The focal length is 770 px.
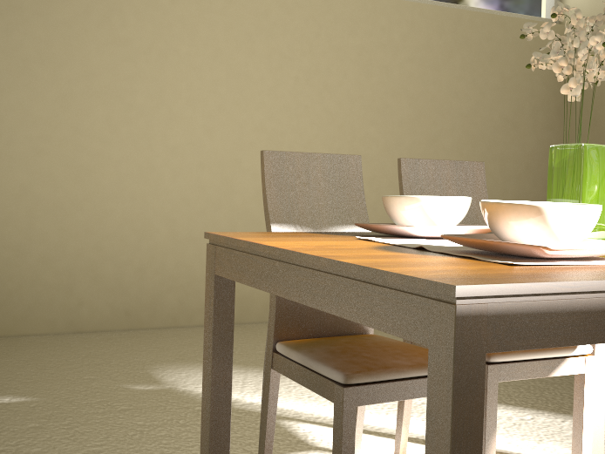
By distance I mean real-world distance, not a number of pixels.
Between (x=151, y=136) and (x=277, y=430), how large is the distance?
227 centimetres

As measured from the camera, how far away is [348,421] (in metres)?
1.89

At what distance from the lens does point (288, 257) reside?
1.58 meters

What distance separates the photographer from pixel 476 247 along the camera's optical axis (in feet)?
5.20

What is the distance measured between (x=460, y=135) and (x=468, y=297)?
15.4ft

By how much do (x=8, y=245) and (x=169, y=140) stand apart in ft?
3.66

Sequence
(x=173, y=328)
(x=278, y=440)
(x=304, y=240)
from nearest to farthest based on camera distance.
(x=304, y=240), (x=278, y=440), (x=173, y=328)

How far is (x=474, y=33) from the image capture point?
18.6 feet

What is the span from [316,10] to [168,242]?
1.81 m

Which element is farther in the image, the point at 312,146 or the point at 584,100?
the point at 584,100

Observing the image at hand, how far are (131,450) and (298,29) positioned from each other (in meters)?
3.17

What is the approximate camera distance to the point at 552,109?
6069 millimetres

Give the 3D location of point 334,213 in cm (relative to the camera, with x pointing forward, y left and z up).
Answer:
(236, -10, 4)

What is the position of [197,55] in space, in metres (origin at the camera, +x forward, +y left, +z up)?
(4.68, 0.64, 1.05)

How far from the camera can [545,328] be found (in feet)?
3.97

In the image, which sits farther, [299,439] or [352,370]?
[299,439]

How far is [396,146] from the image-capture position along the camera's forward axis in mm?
5409

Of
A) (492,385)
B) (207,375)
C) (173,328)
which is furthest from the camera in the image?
(173,328)

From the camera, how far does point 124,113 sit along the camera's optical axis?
4.49 m

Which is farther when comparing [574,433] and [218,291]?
[574,433]

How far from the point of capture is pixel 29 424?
9.28 feet

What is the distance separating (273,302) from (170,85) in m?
2.71

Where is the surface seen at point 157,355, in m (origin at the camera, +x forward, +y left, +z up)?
(3.99, 0.75, -0.66)
